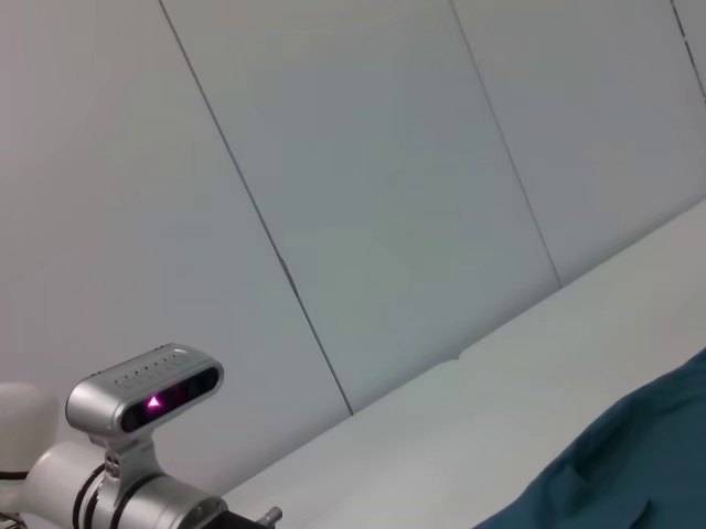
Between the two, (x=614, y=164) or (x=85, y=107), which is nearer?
(x=85, y=107)

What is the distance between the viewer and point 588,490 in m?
0.499

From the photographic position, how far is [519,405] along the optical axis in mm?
698

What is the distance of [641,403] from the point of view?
570mm

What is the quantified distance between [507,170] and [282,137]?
1.117ft

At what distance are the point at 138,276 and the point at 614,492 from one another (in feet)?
1.865

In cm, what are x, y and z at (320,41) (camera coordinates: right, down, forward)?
(-5.0, -29.4, 87.1)

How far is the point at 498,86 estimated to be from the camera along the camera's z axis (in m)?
0.970

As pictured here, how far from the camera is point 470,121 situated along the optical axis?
0.957 meters

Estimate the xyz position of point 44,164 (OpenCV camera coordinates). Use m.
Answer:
(-0.354, -0.116, 0.761)

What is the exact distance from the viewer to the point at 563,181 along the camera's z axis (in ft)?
3.345

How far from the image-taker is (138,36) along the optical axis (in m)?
0.790

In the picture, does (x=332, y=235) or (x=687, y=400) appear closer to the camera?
(x=687, y=400)

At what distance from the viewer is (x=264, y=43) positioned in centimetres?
84.4

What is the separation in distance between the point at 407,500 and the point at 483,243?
0.459 meters

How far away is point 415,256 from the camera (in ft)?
3.067

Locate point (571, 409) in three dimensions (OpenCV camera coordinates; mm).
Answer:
(203, 135, 641)

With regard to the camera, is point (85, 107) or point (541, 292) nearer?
point (85, 107)

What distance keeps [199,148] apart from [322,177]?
0.162m

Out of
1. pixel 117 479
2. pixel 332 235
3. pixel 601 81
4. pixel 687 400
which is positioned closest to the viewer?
pixel 117 479

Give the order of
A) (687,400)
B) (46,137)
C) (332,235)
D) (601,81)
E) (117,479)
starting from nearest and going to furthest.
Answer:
(117,479) < (687,400) < (46,137) < (332,235) < (601,81)

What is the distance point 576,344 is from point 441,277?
231mm

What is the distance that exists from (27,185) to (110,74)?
0.159 meters
